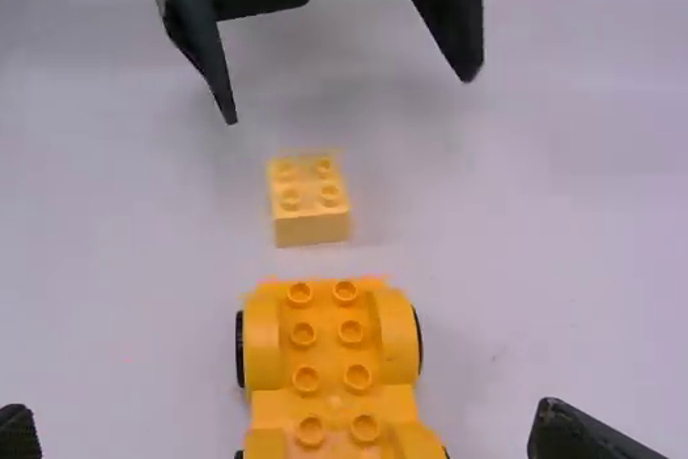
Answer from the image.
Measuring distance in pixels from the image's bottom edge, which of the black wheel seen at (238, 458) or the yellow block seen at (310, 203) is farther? The yellow block.
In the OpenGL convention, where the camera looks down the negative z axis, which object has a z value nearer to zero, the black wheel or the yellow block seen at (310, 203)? The black wheel.
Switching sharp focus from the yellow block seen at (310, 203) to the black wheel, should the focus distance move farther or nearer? Nearer.
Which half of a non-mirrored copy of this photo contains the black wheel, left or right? Left.
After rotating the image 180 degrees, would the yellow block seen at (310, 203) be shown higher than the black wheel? No.
